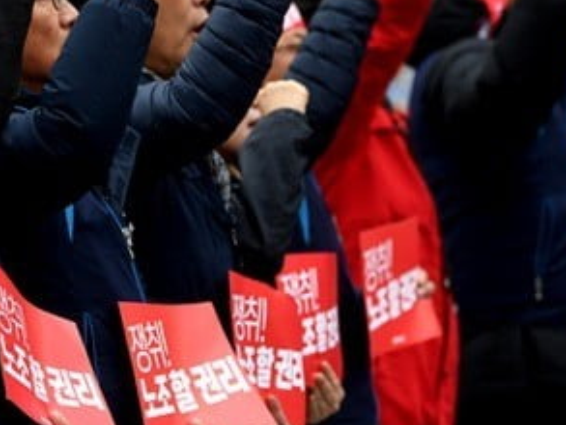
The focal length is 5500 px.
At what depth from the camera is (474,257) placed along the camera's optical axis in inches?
650

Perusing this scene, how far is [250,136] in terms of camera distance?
13.1 metres

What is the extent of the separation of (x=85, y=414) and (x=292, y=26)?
14.5 feet

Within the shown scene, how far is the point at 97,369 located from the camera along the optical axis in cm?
1095

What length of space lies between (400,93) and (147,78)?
18.0ft

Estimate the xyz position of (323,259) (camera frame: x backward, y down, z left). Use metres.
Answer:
(-13.54, 0.12, -0.10)

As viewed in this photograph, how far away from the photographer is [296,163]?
42.2 feet

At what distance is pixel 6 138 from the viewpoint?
33.9ft

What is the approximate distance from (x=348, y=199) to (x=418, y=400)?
2.12 ft

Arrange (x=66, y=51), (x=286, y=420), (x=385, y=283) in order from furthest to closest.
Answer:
(x=385, y=283)
(x=286, y=420)
(x=66, y=51)

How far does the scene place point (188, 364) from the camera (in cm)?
1135

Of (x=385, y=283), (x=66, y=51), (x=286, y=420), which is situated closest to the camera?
(x=66, y=51)

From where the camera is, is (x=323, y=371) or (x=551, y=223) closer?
(x=323, y=371)

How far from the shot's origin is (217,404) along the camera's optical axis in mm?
11488

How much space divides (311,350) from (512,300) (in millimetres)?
3246

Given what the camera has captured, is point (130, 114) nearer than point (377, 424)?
Yes

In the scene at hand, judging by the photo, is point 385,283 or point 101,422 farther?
point 385,283

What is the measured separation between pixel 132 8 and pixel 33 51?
97 centimetres

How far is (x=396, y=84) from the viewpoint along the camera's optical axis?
1752 centimetres

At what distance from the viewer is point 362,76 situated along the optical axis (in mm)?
15059

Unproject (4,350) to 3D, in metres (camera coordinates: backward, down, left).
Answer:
(-9.79, 0.25, 0.49)

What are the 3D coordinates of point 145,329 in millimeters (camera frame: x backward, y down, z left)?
(-10972, 233, 273)

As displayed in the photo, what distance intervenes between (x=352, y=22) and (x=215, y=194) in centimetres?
161
